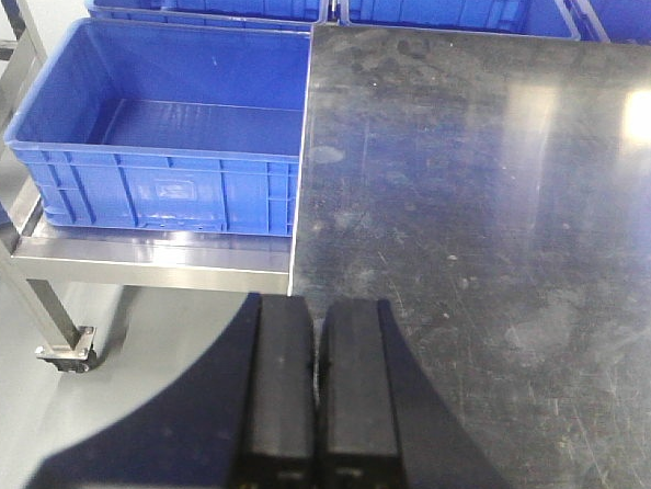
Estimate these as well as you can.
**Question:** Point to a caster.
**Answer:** column 70, row 354

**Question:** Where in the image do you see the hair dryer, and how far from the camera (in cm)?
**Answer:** No hair dryer in this image.

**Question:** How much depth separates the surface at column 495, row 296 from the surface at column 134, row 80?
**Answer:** 65.5 centimetres.

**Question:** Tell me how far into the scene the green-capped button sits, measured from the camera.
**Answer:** No green-capped button in view.

